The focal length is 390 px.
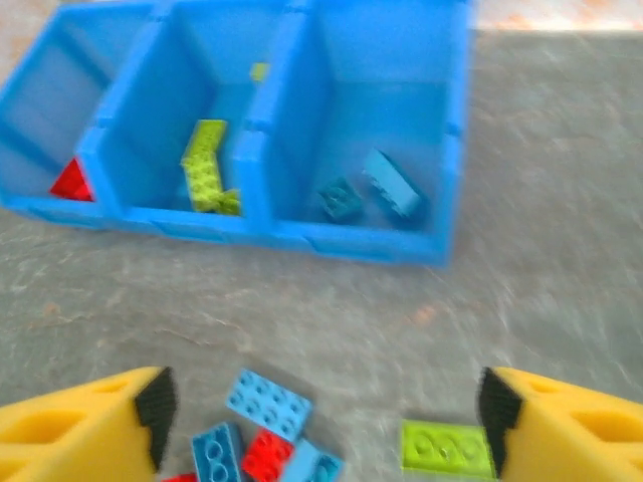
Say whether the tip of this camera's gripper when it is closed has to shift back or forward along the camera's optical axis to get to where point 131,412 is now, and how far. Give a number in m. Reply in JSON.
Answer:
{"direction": "back", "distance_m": 0.018}

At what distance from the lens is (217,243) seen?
1.315ft

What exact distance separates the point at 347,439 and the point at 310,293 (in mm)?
122

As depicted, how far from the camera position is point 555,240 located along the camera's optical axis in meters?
0.331

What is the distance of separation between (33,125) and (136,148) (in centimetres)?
15.4

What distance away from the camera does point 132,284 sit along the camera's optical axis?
1.314 ft

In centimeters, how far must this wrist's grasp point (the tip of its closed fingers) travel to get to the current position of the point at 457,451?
23.2

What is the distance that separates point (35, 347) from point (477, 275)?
43.3 cm

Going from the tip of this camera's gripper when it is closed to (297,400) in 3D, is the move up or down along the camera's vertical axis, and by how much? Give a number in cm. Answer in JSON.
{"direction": "down", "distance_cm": 8.8}

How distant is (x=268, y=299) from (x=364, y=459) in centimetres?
15.3

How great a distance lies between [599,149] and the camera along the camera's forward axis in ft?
1.177

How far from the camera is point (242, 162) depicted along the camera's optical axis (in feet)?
0.966

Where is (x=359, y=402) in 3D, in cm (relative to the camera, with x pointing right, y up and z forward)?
(2.6, -13.0, 30.9)

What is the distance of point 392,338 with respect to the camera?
32.4cm

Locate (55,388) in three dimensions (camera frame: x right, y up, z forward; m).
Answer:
(-0.256, -0.143, 0.369)

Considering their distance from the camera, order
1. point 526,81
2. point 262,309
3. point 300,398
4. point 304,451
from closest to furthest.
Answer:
point 304,451 → point 300,398 → point 262,309 → point 526,81

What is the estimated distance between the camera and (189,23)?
1.387ft

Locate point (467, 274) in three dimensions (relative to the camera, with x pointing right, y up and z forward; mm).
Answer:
(121, -32, 334)

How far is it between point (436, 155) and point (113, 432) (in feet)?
1.214

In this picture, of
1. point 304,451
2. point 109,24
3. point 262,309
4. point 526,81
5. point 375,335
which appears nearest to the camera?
point 304,451

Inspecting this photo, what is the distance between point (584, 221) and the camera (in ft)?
1.093

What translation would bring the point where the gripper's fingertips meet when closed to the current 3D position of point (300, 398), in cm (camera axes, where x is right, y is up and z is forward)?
(-1.9, -8.8, 20.8)

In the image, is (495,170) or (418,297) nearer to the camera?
(418,297)

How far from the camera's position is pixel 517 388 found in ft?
0.257

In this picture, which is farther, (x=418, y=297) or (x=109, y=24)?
(x=109, y=24)

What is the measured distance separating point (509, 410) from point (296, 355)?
0.884 feet

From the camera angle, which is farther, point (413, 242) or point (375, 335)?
point (375, 335)
